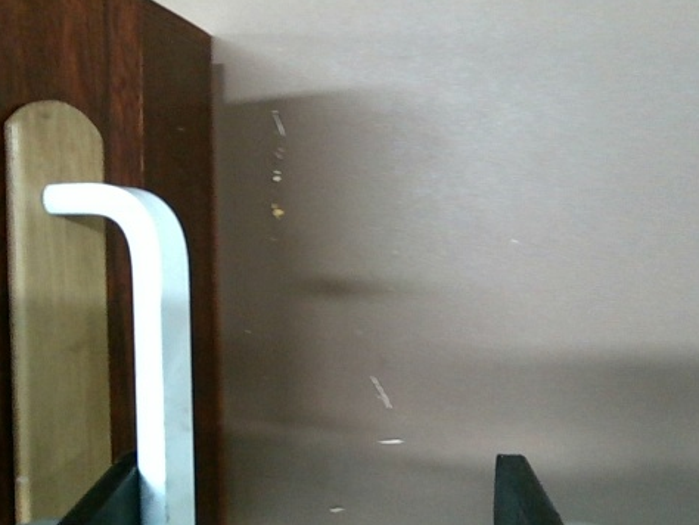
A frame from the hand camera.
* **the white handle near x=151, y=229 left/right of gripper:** Left
